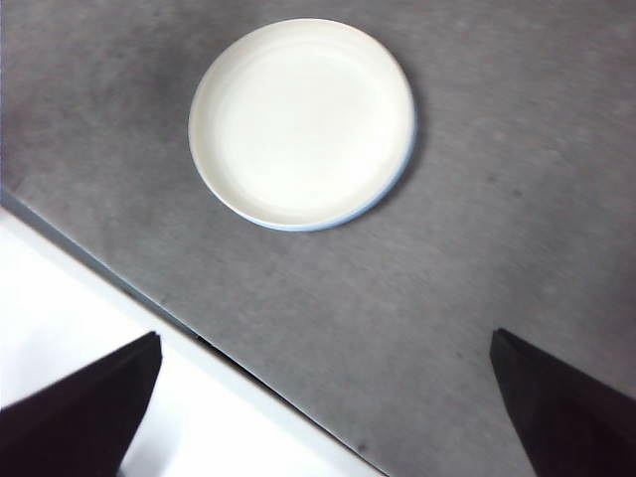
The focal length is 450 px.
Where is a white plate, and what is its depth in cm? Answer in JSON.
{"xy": [301, 128], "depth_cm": 42.6}
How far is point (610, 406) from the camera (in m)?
0.081
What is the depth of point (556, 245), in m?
0.370
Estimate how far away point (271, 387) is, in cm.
38.1
